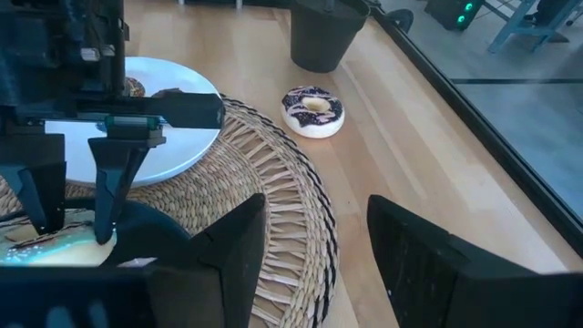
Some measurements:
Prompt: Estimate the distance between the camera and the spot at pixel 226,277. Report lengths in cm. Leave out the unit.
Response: 6.2

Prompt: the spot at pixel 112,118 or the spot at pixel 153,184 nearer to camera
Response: spot at pixel 112,118

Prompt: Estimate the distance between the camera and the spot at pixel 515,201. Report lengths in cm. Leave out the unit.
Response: 37.3

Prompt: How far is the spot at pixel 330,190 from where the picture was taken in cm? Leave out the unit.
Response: 32.9

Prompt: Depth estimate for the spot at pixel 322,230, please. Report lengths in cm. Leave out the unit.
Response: 29.0

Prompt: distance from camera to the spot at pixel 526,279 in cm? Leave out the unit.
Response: 4.3

